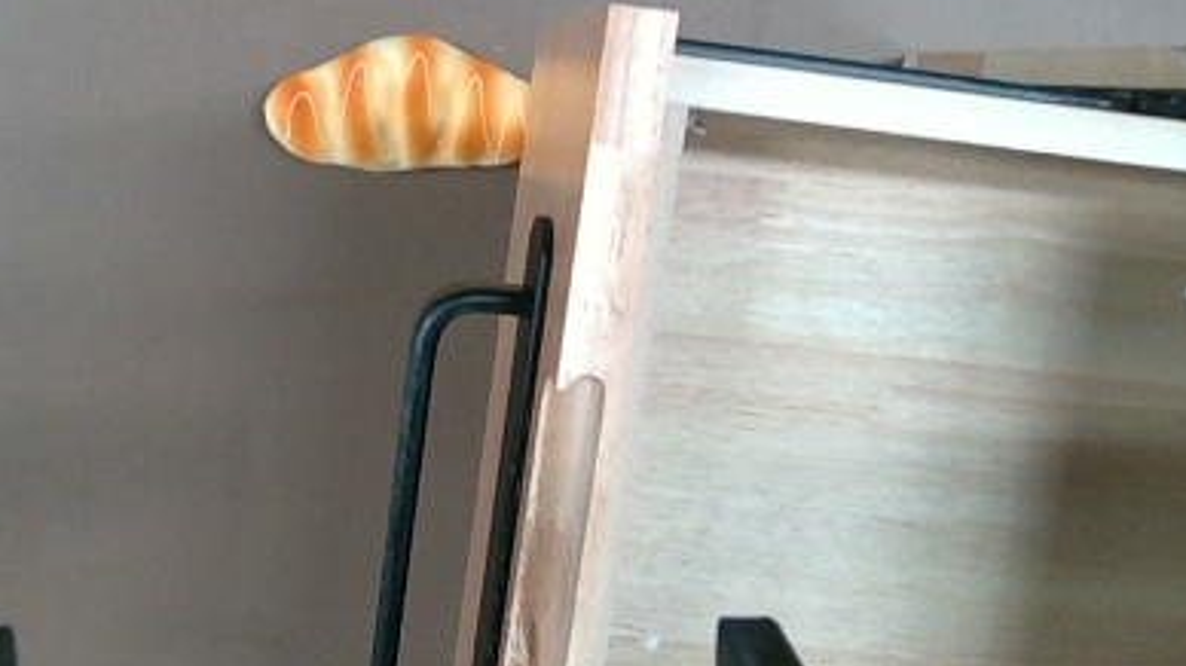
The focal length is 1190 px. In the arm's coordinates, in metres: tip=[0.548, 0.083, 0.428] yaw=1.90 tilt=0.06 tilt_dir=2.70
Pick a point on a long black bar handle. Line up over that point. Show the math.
Long black bar handle: at (389, 591)
Where the gripper would land: (383, 206)
Error right in the image: about 0.003 m
Error up in the image: about -0.076 m
Image right, in the arm's axes = (cos(yaw), sin(yaw)) = (cos(1.90), sin(1.90)) = (-0.323, 0.946)
Image up, in the arm's axes = (-sin(yaw), cos(yaw)) = (-0.946, -0.323)
Move = error right * image right + error up * image up = 0.003 * (-0.323, 0.946) + (-0.076) * (-0.946, -0.323) = (0.071, 0.027) m
Target = tip + move = (0.548, 0.083) + (0.071, 0.027) = (0.619, 0.110) m
Length of the move = sqrt(0.071^2 + 0.027^2) = 0.076 m
Lined up already (within 0.02 m)? 0.076 >= 0.02, so no
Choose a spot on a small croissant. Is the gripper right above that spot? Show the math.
Small croissant: at (392, 111)
Where the gripper would land: (383, 206)
Error right in the image: about 0.006 m
Error up in the image: about 0.048 m
Image right, in the arm's axes = (cos(yaw), sin(yaw)) = (cos(1.90), sin(1.90)) = (-0.323, 0.946)
Image up, in the arm's axes = (-sin(yaw), cos(yaw)) = (-0.946, -0.323)
Move = error right * image right + error up * image up = 0.006 * (-0.323, 0.946) + 0.048 * (-0.946, -0.323) = (-0.047, -0.010) m
Target = tip + move = (0.548, 0.083) + (-0.047, -0.010) = (0.501, 0.073) m
Length of the move = sqrt((-0.047)^2 + (-0.010)^2) = 0.048 m
Lined up (within 0.02 m)? 0.048 >= 0.02, so no
